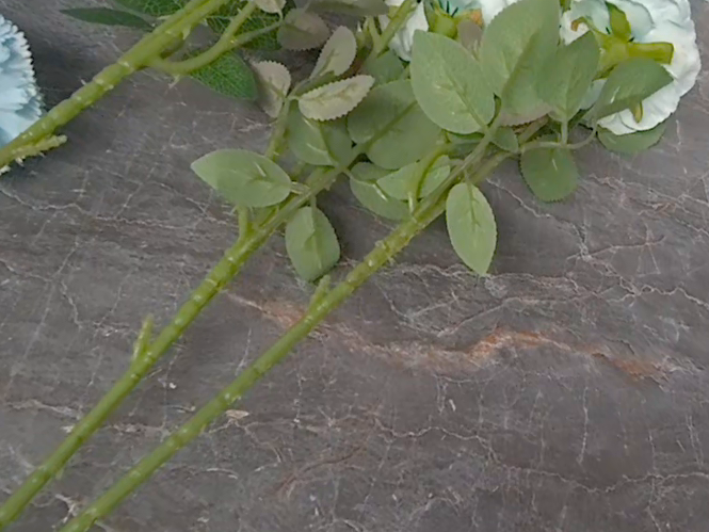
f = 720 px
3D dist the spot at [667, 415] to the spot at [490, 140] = 0.129m
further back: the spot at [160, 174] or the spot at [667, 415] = the spot at [160, 174]
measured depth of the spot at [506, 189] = 0.339m
